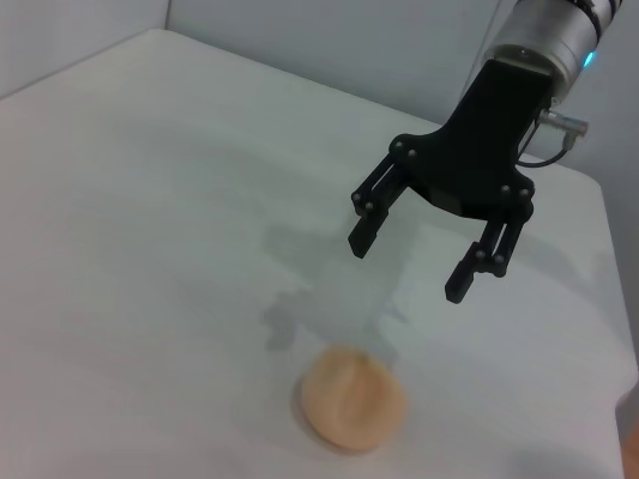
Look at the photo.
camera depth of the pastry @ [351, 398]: 45.7 cm
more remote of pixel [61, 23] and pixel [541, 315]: Pixel [61, 23]
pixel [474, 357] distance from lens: 54.0 cm
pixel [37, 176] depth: 58.0 cm
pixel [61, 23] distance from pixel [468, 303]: 47.2 cm
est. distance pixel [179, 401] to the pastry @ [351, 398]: 10.7 cm
